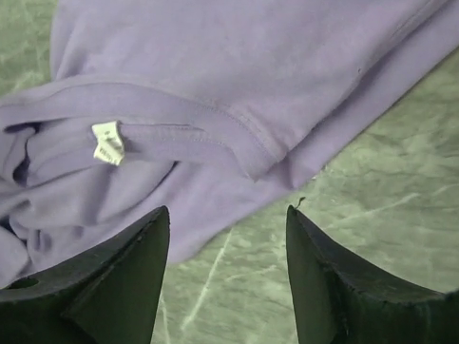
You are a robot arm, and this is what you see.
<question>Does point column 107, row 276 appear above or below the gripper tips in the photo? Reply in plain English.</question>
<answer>Point column 107, row 276 appears below the gripper tips in the photo.</answer>
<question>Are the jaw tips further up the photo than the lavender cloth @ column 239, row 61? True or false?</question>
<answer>False.</answer>
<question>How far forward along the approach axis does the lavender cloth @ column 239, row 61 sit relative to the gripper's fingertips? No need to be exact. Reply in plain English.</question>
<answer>Only counting the approach direction, the lavender cloth @ column 239, row 61 is forward of the fingertip plane by 3 in.</answer>
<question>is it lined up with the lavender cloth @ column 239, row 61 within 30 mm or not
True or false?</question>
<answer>true</answer>
